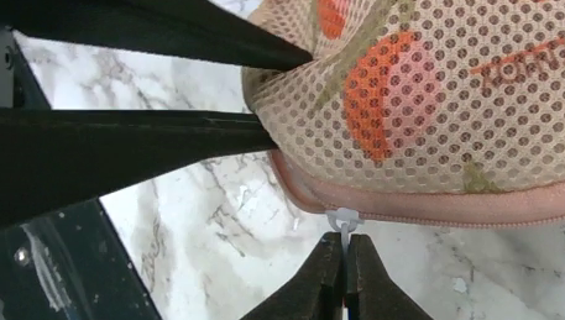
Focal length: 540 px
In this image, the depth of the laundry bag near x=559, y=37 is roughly eleven centimetres.
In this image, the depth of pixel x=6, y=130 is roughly nine centimetres.
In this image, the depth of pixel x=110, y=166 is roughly eleven centimetres.
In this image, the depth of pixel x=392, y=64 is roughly twelve centimetres.
